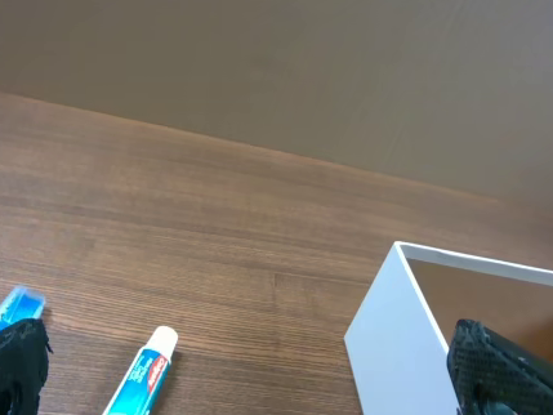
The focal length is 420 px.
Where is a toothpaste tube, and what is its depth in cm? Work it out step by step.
Pixel: (130, 402)
Edge pixels: (128, 371), (159, 389)
Apparent span = sqrt((159 - 128)^2 + (389 - 371)^2) = 36 px
Actual span ≈ 2.1 cm
Depth = focal length * actual span / apparent span = 420 * 2.1 / 36 = 24.5 cm
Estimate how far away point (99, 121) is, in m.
0.571
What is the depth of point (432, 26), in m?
0.538
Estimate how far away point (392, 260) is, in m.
0.281
